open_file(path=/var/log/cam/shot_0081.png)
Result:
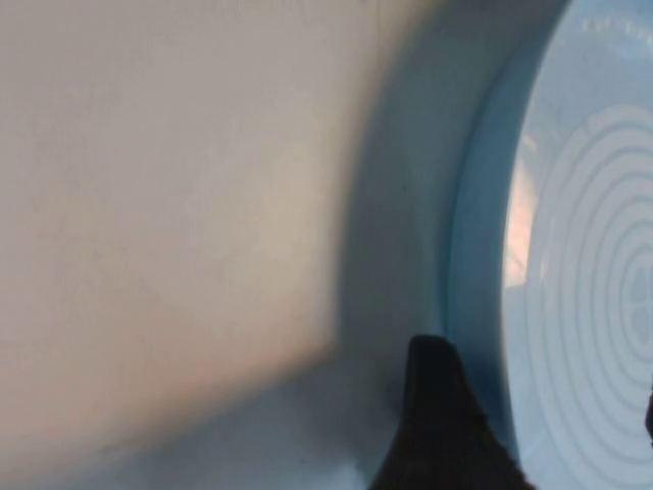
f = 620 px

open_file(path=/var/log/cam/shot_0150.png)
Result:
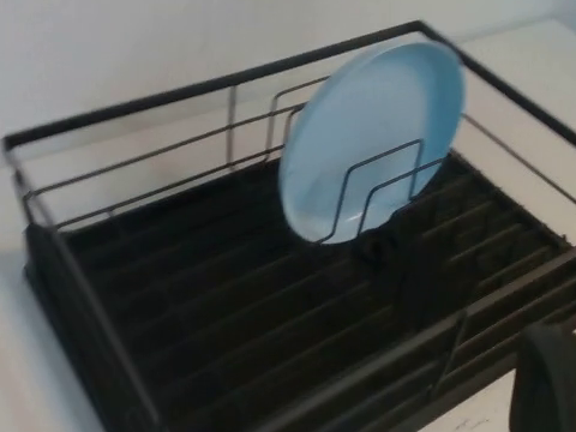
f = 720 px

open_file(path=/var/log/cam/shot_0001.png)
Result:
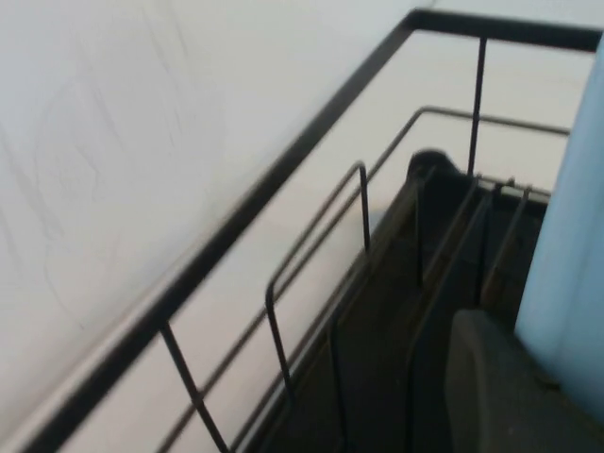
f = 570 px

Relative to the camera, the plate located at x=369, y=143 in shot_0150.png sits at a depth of 22.6 inches.
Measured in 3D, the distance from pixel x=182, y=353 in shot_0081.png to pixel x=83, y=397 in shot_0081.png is 0.6 inches.
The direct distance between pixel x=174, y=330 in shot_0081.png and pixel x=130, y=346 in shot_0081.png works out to 0.3 inches.
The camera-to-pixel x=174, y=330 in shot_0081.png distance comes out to 4.0 inches.
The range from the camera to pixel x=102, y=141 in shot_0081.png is 3.8 inches.
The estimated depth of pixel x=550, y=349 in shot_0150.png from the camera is 4.2 inches.
